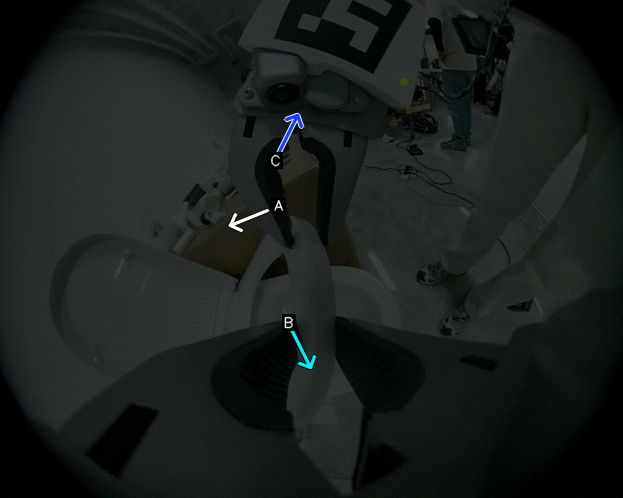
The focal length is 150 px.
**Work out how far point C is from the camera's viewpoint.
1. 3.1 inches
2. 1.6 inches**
1.

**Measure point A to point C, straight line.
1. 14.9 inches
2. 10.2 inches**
1.

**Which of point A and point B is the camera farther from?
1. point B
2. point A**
2.

